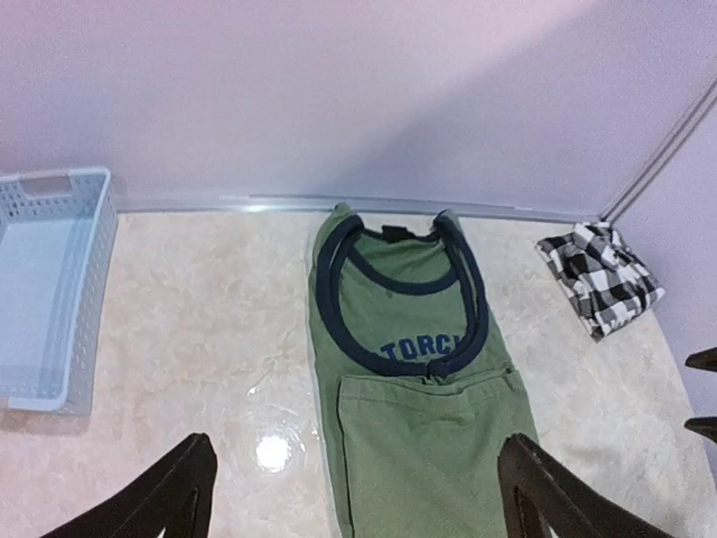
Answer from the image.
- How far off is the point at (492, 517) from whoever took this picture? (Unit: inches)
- Somewhere near 13.4 in.
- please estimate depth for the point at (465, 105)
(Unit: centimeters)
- Somewhere near 47.6 cm.
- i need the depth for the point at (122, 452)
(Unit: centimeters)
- Maybe 29.9 cm.
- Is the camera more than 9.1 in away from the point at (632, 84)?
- yes
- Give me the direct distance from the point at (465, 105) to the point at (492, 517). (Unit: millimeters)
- 516 mm
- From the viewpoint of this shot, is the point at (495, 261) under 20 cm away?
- no
